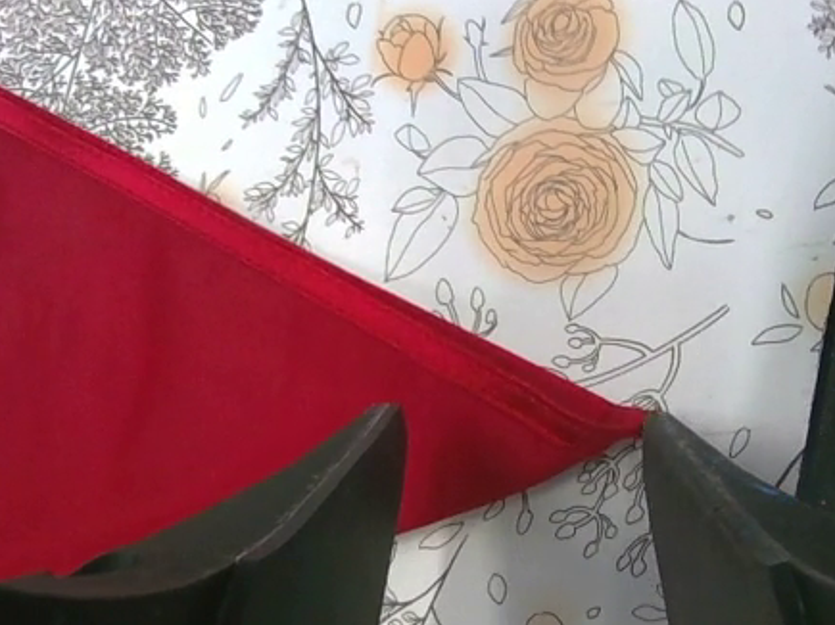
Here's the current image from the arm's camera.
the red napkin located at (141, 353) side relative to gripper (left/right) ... left
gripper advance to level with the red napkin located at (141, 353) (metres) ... 0.04
